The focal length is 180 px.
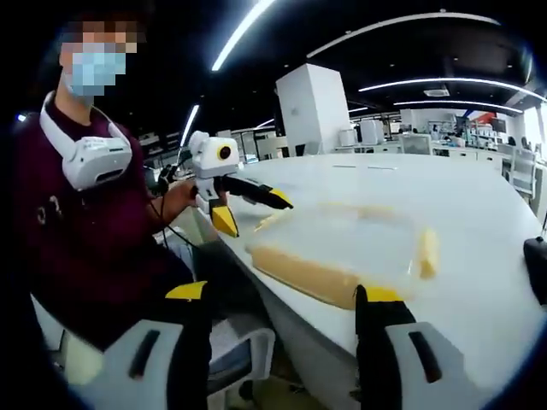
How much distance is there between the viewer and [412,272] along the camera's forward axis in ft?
0.38

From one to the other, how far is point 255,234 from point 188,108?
5.31 m

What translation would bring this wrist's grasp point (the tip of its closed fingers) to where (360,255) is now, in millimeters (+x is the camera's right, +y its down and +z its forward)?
(62, -9, 32)

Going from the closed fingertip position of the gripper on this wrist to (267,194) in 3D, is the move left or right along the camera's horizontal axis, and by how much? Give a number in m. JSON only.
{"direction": "left", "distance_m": 0.038}

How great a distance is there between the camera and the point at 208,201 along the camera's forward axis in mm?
258

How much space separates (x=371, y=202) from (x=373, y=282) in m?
0.19

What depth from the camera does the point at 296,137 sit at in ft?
12.48

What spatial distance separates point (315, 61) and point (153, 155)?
18.832ft

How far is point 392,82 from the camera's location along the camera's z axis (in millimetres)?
3467

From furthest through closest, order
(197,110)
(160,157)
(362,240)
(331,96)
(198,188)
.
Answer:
(160,157) → (197,110) → (331,96) → (198,188) → (362,240)

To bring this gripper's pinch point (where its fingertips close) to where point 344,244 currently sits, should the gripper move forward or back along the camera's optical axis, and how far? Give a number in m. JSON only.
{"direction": "forward", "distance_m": 0.056}

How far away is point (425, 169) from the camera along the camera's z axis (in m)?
0.47

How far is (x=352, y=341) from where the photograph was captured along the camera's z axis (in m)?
0.08

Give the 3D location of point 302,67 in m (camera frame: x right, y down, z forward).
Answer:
(0.387, -2.895, 2.872)

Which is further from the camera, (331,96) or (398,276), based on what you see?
(331,96)

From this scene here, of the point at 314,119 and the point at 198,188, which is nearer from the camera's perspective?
the point at 198,188

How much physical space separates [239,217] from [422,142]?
232.1 cm

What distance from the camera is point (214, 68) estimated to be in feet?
7.55

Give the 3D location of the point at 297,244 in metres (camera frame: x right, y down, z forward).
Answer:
(0.015, 0.042, 0.202)

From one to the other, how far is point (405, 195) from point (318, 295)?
277 millimetres

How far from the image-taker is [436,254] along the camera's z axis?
0.407ft

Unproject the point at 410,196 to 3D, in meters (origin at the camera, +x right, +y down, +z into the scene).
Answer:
(0.236, -0.022, 0.278)

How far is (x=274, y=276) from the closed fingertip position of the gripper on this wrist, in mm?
33

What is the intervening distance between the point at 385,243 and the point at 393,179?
316 millimetres

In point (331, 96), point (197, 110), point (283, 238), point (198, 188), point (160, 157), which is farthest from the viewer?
point (160, 157)

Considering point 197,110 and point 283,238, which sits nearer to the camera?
point 283,238

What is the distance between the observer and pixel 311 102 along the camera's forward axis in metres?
3.12
